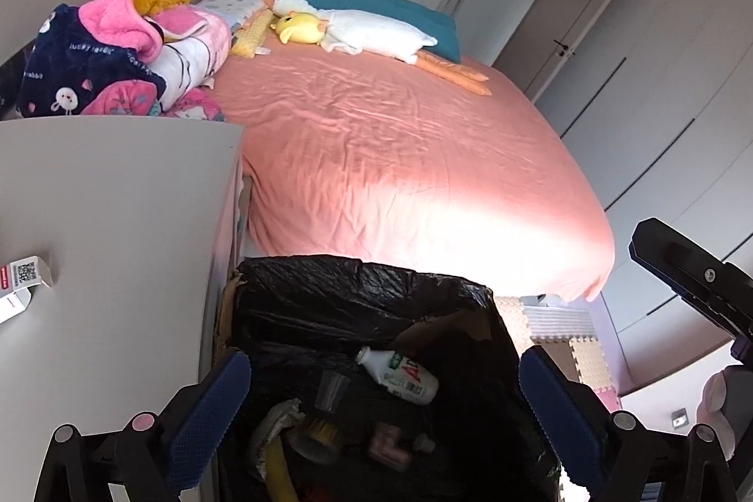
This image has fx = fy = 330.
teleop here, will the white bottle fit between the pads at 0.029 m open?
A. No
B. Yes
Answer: A
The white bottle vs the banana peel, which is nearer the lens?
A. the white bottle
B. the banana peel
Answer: B
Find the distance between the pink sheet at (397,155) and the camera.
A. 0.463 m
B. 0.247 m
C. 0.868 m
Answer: C
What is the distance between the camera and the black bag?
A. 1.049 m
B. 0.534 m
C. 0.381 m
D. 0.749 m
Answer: C
